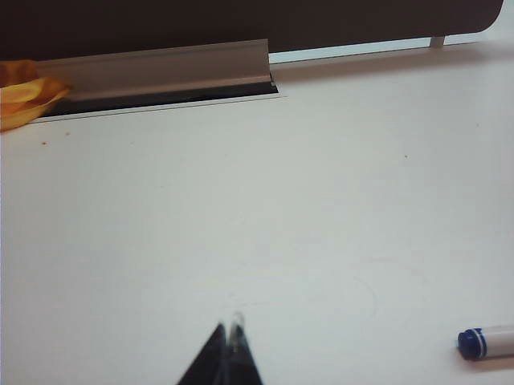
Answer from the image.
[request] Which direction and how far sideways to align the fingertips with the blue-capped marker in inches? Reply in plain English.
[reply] Something like 5.0 in to the right.
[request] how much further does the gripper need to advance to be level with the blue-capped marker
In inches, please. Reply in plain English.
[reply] Roughly 2.8 in ahead of the tips.
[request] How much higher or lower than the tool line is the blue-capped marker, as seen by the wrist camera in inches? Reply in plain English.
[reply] Target offset 3.5 in down.
